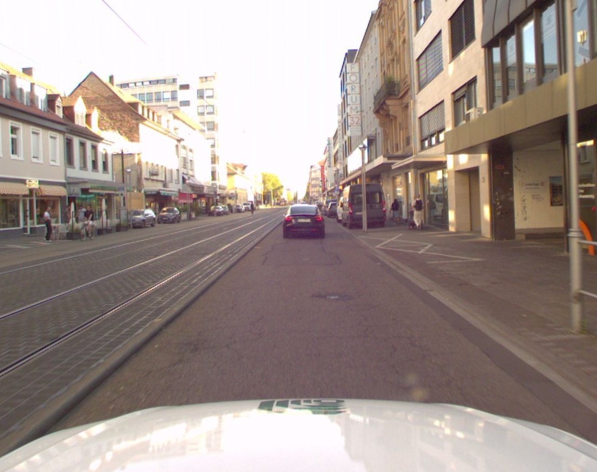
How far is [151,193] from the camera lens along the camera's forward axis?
188 feet

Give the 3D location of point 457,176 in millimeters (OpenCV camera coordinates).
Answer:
(6788, -2566, 22510)

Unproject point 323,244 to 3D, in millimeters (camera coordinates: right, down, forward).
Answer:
(877, 283, 18671)

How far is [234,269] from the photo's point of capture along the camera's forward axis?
39.7 feet

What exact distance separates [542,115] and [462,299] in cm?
508

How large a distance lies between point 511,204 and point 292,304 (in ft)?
41.7

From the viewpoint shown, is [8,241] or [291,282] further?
[8,241]

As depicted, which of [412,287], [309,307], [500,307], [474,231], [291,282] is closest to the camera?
[500,307]

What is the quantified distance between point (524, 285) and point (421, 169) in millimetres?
20653

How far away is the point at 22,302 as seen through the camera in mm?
8319

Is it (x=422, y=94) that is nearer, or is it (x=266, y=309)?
(x=266, y=309)

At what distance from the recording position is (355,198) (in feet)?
95.4

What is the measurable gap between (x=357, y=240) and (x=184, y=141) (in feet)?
198

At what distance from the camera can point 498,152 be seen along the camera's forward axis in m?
17.9

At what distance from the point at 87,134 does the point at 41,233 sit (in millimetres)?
9984

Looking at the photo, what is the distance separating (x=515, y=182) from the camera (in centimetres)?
1793

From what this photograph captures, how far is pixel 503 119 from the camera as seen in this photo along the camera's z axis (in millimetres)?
12789

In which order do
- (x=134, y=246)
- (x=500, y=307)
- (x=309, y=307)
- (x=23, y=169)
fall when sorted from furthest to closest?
1. (x=23, y=169)
2. (x=134, y=246)
3. (x=309, y=307)
4. (x=500, y=307)

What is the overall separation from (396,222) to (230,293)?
2401 cm

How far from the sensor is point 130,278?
10.4 meters

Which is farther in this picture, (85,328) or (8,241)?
(8,241)

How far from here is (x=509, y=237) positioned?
17863mm

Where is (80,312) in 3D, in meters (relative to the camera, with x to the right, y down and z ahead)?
(-3.01, 1.02, 7.34)
